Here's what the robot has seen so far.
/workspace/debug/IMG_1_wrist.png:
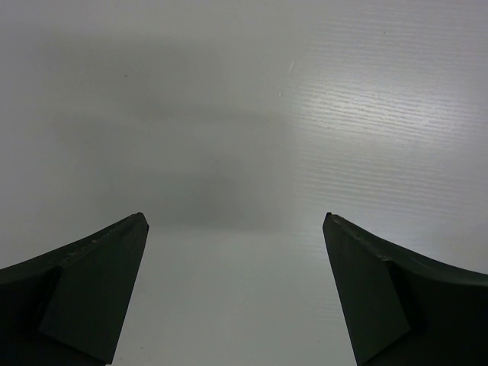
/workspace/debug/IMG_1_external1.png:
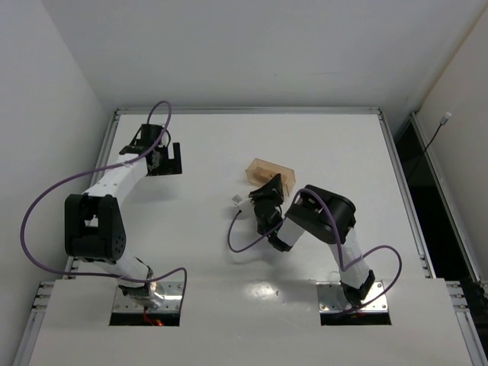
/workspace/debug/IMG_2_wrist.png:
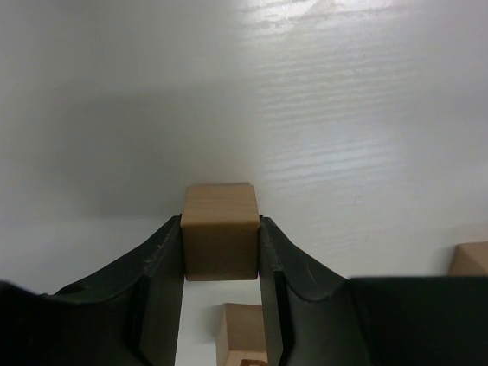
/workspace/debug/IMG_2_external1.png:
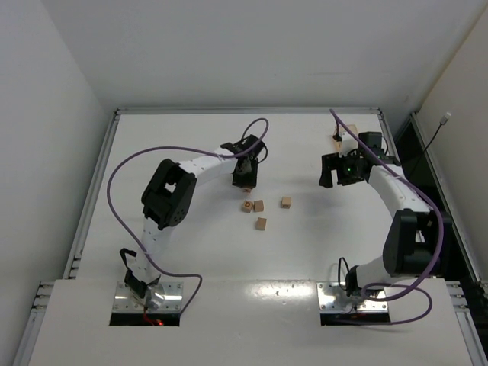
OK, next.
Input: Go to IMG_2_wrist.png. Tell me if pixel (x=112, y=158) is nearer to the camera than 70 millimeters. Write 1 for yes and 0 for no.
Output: 0
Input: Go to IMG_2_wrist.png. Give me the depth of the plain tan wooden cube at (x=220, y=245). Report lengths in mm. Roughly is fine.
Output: 127 millimeters.
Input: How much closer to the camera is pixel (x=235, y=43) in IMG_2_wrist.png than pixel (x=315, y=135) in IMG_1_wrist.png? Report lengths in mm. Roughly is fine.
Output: 106 millimeters.
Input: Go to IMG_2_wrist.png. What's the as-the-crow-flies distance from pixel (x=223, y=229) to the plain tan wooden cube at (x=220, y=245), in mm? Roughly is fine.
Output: 7 millimeters.
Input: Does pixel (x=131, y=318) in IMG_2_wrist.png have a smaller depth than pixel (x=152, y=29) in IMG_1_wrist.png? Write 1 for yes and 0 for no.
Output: 1
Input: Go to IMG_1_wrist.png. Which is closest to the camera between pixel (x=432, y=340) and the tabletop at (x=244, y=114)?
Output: Pixel (x=432, y=340).
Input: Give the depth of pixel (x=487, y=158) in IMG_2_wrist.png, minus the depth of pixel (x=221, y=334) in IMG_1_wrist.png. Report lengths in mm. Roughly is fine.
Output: -124 millimeters.
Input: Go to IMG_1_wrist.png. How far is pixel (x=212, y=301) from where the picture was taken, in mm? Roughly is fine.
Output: 275 millimeters.
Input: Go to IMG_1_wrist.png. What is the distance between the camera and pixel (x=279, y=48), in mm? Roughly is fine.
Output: 214 millimeters.
